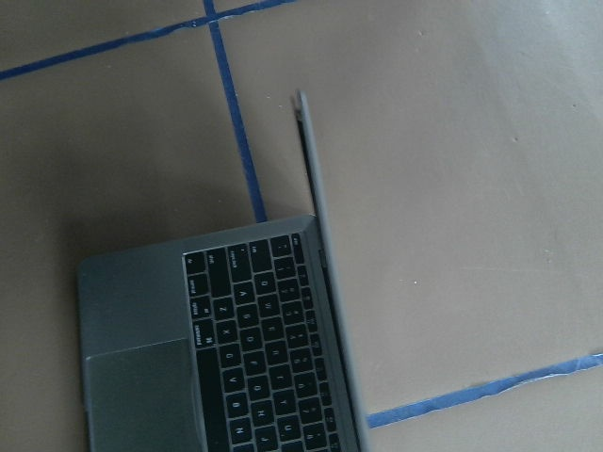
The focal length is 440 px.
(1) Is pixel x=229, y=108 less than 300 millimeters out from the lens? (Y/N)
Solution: N.
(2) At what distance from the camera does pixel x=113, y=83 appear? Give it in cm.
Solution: 43.1 centimeters.
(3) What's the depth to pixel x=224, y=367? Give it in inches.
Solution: 14.0 inches.
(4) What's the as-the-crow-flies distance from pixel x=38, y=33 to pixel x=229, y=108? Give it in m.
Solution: 0.223 meters.
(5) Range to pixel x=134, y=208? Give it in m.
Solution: 0.400 meters.
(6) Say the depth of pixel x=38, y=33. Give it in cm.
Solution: 44.9 centimeters.
